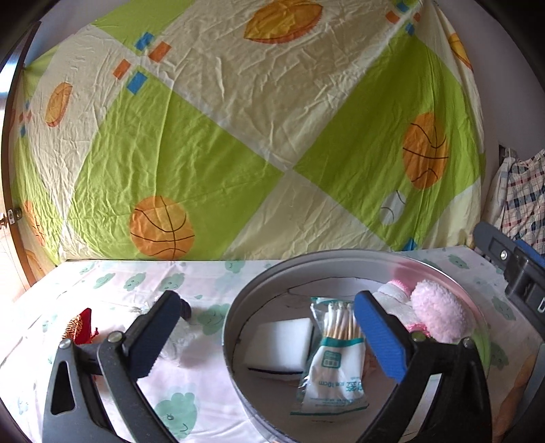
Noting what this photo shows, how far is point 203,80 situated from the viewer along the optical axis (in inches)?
10.24

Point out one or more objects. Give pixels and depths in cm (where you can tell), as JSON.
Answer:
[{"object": "round metal tin", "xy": [235, 317], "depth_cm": 19.7}, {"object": "red pouch", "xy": [80, 327]}, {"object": "cotton swab pack", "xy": [336, 365], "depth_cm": 13.3}, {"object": "white sponge", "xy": [283, 344], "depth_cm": 16.1}, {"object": "fluffy pink pouf", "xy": [438, 314]}, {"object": "clear plastic bag", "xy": [177, 341]}]

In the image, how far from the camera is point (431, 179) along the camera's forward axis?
324 mm

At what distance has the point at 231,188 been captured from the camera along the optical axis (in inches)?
13.32

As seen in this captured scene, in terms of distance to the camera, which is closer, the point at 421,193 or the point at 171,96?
the point at 171,96

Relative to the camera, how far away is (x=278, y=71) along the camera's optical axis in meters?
0.258

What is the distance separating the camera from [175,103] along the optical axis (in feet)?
0.896

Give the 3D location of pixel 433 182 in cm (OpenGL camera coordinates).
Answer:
(35.2, 10.6, -32.6)

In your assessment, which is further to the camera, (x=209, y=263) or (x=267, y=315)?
(x=209, y=263)

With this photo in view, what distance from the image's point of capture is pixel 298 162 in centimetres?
32.5

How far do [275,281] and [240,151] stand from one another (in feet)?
0.672

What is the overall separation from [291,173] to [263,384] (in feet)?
0.990

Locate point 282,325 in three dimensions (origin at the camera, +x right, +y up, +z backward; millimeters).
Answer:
(15, -86, -182)

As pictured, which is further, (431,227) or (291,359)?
(431,227)

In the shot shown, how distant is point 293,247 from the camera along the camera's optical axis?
0.406 meters

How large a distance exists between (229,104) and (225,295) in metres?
0.301

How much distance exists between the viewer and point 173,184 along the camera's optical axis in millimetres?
328

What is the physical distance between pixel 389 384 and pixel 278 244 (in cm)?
31.2
